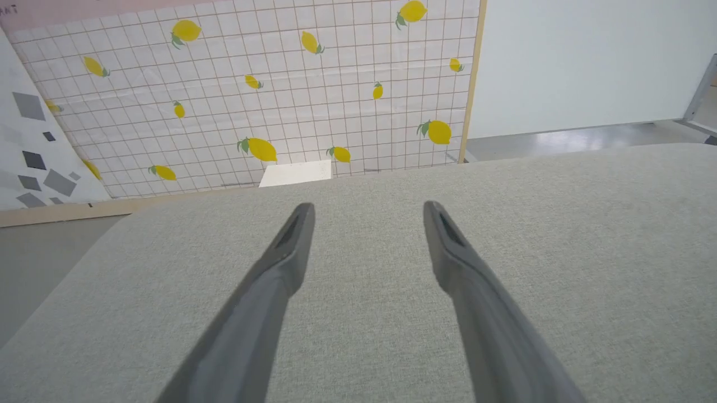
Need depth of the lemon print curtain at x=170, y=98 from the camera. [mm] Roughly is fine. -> 765 mm.
